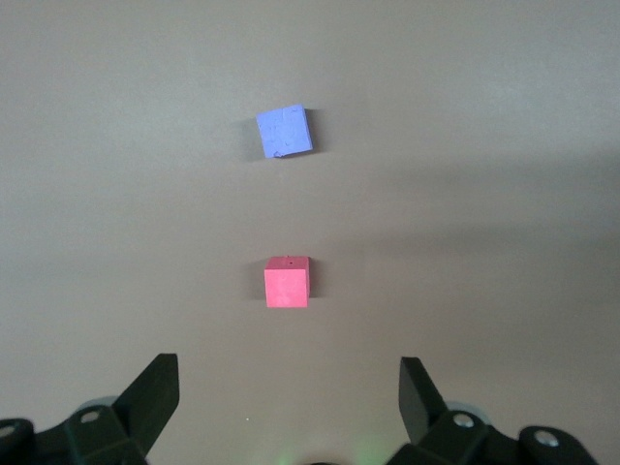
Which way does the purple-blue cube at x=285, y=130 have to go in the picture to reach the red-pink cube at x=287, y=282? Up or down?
down

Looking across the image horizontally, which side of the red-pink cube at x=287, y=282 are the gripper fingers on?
right

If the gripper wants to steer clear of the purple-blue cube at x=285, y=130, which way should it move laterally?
right

